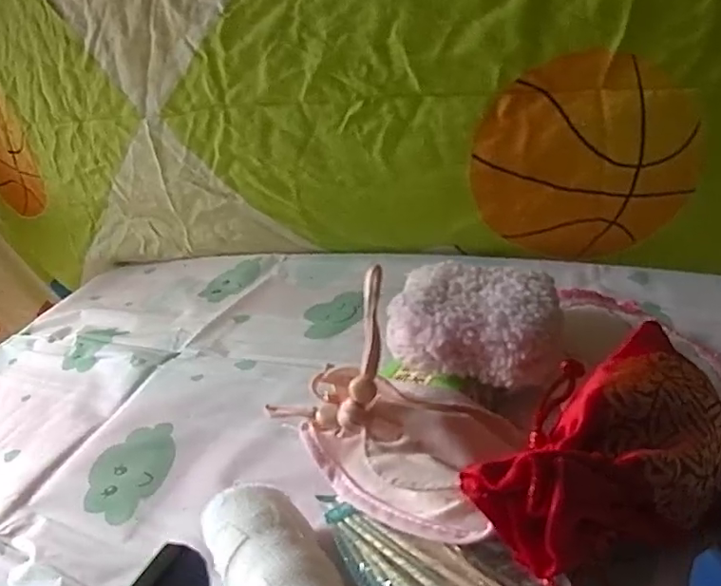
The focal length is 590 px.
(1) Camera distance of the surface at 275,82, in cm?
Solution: 37.6cm
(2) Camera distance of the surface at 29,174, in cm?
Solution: 52.9cm
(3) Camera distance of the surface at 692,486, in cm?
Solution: 15.3cm
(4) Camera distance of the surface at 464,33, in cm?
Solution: 31.7cm
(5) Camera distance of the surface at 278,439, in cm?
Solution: 26.6cm
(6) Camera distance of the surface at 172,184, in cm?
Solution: 45.9cm
